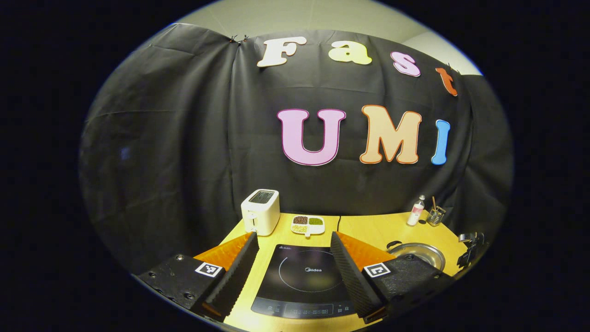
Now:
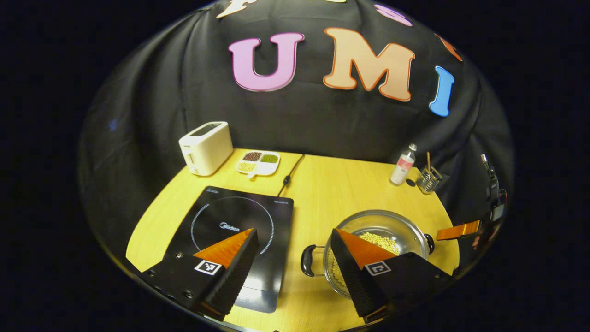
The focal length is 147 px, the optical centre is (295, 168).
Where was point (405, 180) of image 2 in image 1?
[418, 220]
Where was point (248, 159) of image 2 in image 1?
[298, 222]
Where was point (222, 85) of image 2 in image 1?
[270, 152]
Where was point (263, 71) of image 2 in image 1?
[310, 146]
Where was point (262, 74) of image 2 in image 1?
[310, 149]
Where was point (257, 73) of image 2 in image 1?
[305, 147]
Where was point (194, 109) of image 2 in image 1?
[241, 173]
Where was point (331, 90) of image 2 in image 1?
[364, 164]
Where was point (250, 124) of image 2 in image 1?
[297, 192]
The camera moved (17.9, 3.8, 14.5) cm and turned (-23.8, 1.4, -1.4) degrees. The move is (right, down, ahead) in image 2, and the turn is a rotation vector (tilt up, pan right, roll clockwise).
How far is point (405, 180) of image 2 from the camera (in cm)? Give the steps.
Match in image 1: (418, 220)
Lens distortion: too large to triangulate
Depth by eye ≈ 48.3 cm
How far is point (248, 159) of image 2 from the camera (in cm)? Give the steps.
Match in image 1: (298, 222)
Lens distortion: too large to triangulate
Depth by eye ≈ 55.1 cm
